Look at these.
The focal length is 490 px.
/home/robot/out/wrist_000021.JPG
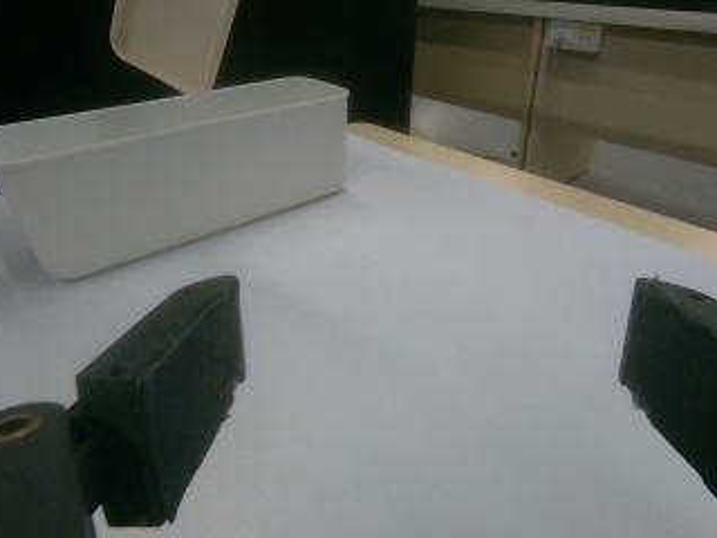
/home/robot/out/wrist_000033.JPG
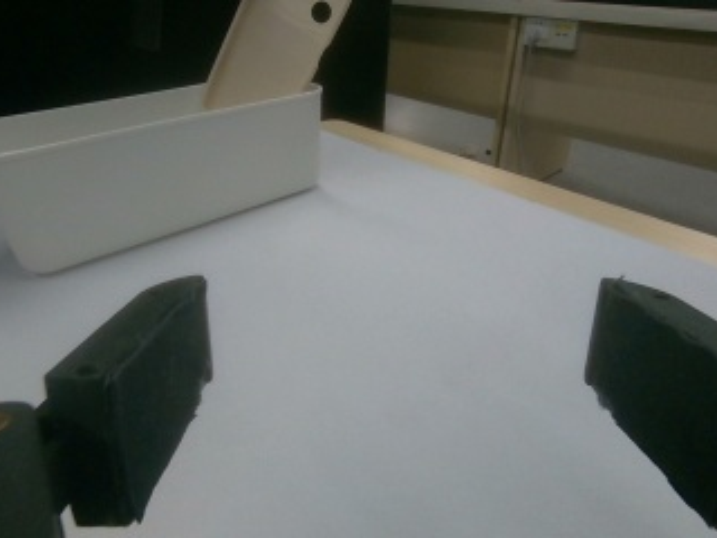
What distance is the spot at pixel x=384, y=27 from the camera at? 51 inches
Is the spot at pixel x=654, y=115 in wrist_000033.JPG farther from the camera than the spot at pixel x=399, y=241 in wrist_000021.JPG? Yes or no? yes
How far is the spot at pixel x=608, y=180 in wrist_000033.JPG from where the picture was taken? 87 inches
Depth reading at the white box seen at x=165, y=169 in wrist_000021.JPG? 14 inches
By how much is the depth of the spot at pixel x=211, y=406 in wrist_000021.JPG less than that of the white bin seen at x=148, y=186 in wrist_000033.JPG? 11 inches
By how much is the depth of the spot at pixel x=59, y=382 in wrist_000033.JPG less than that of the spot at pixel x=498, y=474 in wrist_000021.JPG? 6 inches
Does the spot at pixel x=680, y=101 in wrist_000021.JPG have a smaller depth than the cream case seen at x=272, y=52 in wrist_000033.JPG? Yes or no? no
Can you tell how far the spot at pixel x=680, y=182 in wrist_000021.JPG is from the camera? 84 inches
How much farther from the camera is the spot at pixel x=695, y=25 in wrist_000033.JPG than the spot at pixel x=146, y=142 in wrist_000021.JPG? 38 inches
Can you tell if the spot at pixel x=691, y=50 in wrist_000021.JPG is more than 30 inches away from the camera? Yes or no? yes
